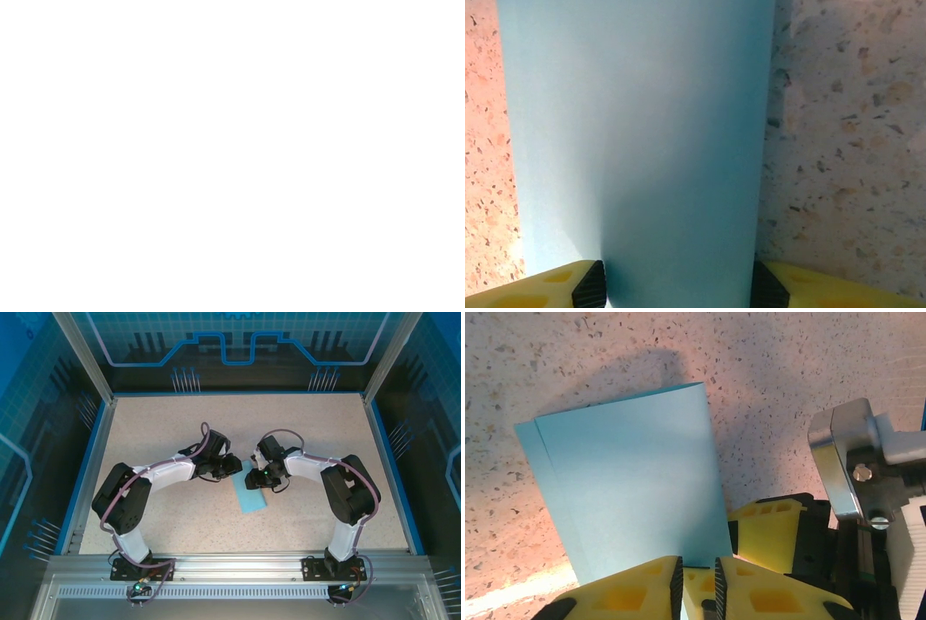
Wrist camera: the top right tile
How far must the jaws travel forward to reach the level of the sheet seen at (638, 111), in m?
approximately 0.015 metres
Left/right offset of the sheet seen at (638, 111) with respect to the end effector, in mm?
left by 11 millimetres
